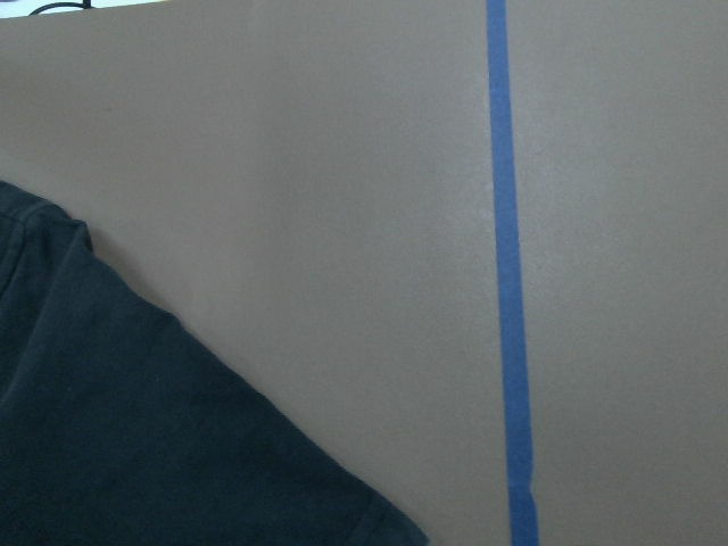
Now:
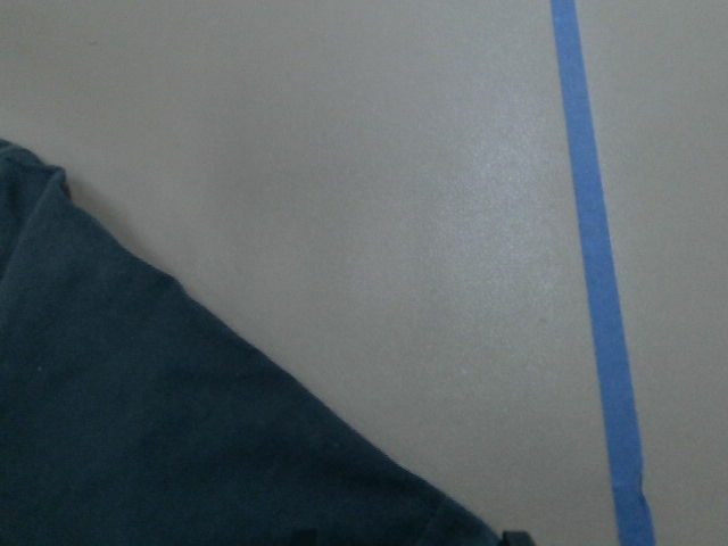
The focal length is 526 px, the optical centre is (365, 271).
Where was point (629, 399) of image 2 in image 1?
[527, 416]
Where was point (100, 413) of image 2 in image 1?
[116, 425]
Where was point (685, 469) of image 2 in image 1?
[566, 472]
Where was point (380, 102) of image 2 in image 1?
[342, 166]
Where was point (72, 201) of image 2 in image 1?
[93, 253]
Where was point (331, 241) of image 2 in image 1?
[299, 285]
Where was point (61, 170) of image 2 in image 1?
[84, 224]
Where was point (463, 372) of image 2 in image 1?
[398, 394]
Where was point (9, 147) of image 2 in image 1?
[41, 203]
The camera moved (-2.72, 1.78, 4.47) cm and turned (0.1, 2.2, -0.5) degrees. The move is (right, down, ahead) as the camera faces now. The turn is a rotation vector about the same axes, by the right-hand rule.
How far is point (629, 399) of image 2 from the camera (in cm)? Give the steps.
In image 1: (527, 416)
Lens distortion: small
Without the rotation = (527, 416) rotated by (-0.1, -2.2, 0.5) degrees = (504, 417)
Parallax in x = 504 - 629 = -125 px
Pixels from centre = 504 - 365 = 139 px
Depth = (focal length × move right - pixels from centre × move ahead) / parallax = (526 × (-2.72) - 139 × 4.47) / (-125) = (-1430.72 - 621.33) / (-125) = -2052.05 / (-125) = 16.4 cm
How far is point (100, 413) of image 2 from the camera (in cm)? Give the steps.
In image 1: (116, 425)
Lens distortion: small
Without the rotation = (116, 425) rotated by (-0.1, -2.2, 0.5) degrees = (89, 427)
Parallax in y = 427 - 413 = 14 px
Pixels from centre = 427 - 271 = 156 px
Depth = (focal length × move down - pixels from centre × move ahead) / parallax = (526 × 1.78 - 156 × 4.47) / 14 = (936.28 - 697.32) / 14 = 238.96 / 14 = 17.1 cm
